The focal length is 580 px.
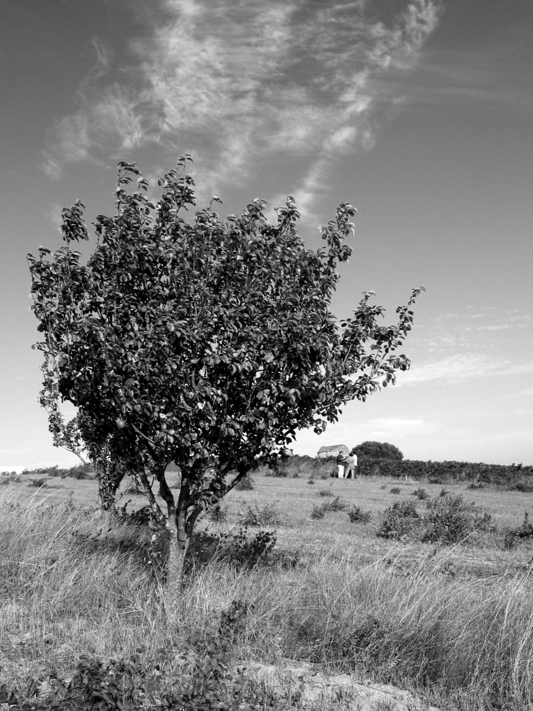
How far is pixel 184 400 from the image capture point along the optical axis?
747 centimetres

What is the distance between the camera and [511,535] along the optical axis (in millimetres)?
16234

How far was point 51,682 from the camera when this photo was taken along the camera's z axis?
515cm

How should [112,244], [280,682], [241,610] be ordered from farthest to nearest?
[112,244] → [241,610] → [280,682]

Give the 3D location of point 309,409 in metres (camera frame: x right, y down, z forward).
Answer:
(0.61, 0.76, 8.21)

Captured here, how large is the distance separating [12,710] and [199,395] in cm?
384

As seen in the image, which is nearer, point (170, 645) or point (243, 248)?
point (170, 645)

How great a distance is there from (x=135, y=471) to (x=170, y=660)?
3.22m

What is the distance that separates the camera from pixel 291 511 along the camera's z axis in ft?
72.3

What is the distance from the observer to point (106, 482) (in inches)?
623

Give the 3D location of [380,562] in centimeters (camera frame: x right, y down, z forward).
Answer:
(213, 386, 1088)

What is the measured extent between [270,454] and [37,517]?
5.52 meters

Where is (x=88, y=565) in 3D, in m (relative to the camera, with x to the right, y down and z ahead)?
(-2.69, 3.15, 8.79)

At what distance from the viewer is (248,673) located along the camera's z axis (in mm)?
5828

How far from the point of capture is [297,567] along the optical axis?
31.6 feet

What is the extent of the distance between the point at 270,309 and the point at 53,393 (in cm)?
347

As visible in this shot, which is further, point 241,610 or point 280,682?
point 241,610

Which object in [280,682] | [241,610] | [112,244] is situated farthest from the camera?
[112,244]

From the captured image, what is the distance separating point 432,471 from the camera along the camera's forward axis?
1940 inches

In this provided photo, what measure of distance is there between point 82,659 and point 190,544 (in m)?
3.90

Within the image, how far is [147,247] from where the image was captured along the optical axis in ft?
25.5

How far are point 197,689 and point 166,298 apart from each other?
16.2 ft

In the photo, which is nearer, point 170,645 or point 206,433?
point 170,645
